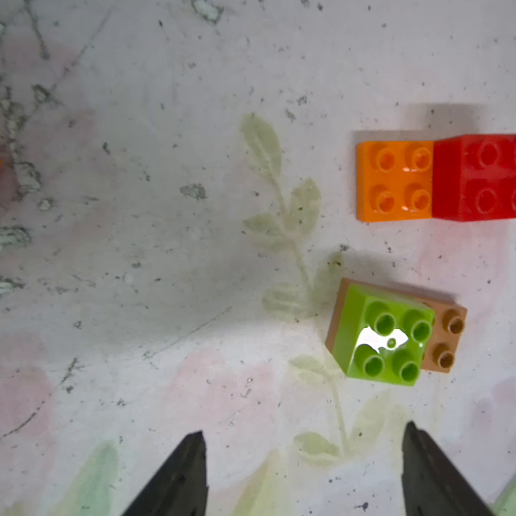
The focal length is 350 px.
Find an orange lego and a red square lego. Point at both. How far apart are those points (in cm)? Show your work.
Orange lego: at (395, 179), depth ≈ 14.9 cm
Red square lego: at (481, 176), depth ≈ 13.8 cm
Offset in the image plane ≈ 3.1 cm
Depth offset = 14.9 - 13.8 = 1.1 cm
Total distance = sqrt(offset in the image plane^2 + depth offset^2) = sqrt(3.1^2 + 1.1^2) = 3.3 cm
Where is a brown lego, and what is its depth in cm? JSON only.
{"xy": [449, 337], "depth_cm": 16.8}
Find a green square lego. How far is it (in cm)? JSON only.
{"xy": [387, 340], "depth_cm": 13.8}
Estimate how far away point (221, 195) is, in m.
0.143
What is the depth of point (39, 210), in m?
0.129
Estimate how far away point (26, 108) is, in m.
0.123
